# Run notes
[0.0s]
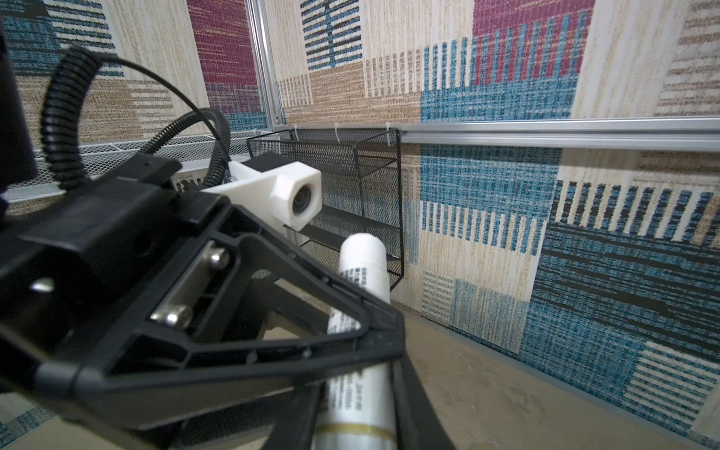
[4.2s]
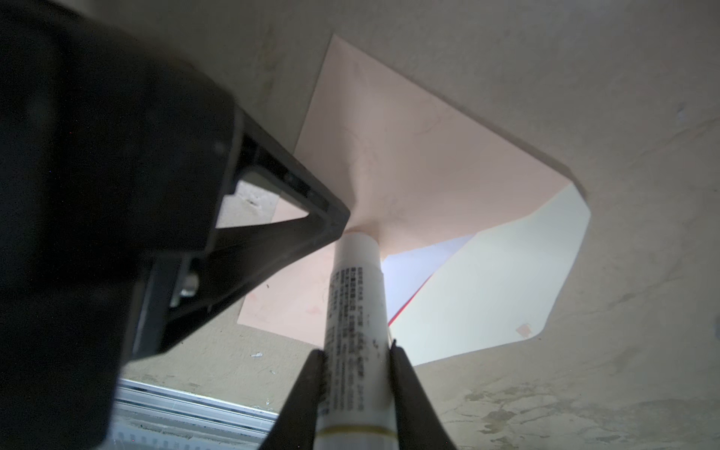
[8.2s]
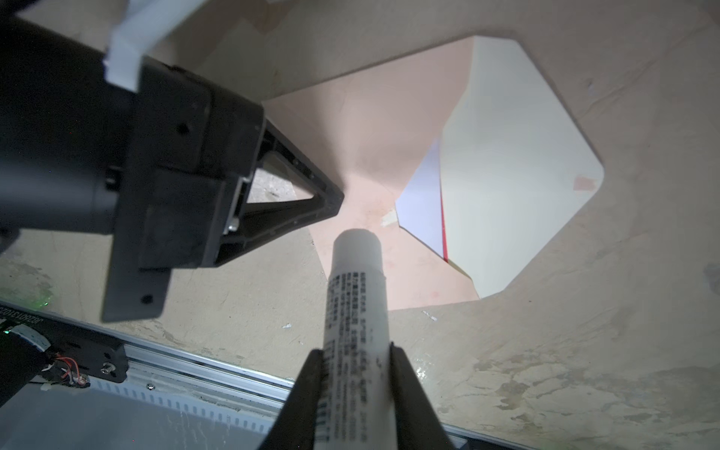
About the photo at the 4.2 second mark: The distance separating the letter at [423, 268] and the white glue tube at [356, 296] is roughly 5.8 centimeters.
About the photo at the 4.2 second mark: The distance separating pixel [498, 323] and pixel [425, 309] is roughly 5.2 centimeters.
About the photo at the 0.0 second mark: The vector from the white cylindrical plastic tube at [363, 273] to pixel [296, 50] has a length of 63.7 centimeters.
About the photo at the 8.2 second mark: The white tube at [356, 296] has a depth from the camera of 8.9 centimeters.
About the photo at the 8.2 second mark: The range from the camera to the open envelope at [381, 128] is 14.1 centimeters.
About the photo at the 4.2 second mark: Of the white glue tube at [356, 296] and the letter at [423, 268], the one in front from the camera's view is the white glue tube.
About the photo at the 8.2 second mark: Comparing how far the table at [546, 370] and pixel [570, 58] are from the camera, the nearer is pixel [570, 58].
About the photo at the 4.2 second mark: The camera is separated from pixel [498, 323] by 16.4 centimeters.
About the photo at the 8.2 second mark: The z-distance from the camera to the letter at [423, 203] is 15.9 centimeters.
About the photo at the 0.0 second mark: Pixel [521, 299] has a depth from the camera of 45.2 centimeters.
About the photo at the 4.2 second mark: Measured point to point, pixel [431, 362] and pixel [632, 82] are 18.2 centimeters apart.
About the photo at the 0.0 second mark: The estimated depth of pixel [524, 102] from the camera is 36.0 centimeters.
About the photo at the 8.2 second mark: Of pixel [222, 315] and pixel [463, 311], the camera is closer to pixel [463, 311].
